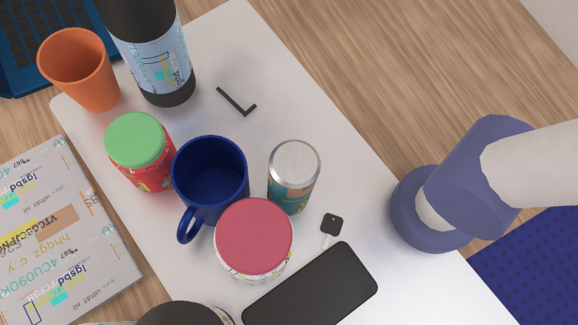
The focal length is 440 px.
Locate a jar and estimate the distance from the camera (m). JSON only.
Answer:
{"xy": [254, 240], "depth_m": 0.420}

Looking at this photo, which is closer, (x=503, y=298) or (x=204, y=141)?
(x=204, y=141)

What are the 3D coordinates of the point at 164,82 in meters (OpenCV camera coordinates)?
(-0.152, -0.098, 0.534)

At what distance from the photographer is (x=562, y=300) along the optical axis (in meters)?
1.446

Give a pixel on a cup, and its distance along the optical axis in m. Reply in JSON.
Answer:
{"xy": [77, 63], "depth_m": 0.563}

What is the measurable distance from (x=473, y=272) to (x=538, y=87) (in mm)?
298

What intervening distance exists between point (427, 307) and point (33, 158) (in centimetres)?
52.0

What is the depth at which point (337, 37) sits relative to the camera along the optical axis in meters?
0.652

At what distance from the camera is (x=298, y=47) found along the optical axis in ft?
2.107

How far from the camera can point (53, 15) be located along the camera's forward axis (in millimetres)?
619

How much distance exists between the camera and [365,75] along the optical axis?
2.078 feet

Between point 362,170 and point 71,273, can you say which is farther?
point 362,170

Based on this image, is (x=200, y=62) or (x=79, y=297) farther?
(x=200, y=62)

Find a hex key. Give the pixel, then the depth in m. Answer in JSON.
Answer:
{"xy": [236, 104], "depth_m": 0.598}

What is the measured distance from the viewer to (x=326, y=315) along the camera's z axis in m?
0.513

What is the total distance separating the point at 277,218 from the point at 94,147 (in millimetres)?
291

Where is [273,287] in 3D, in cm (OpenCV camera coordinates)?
(-1.8, 15.1, 52.8)

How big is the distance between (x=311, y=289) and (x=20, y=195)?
371 millimetres

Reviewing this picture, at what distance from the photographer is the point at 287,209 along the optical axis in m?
0.517

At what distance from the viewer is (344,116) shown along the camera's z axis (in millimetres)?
610
